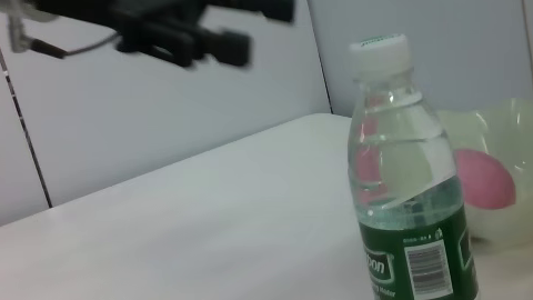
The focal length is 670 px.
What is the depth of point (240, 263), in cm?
54.1
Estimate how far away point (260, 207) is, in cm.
65.3
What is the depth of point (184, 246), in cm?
60.1
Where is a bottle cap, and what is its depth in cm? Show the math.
Position in the image: (380, 58)
Opposite edges: (353, 62), (410, 51)
Apparent size = √((410 − 353)² + (62 − 51)²) = 58 px
Physical size ≈ 3.0 cm
Depth = focal length × physical size / apparent size = 670 × 3.0 / 58 = 34.7 cm
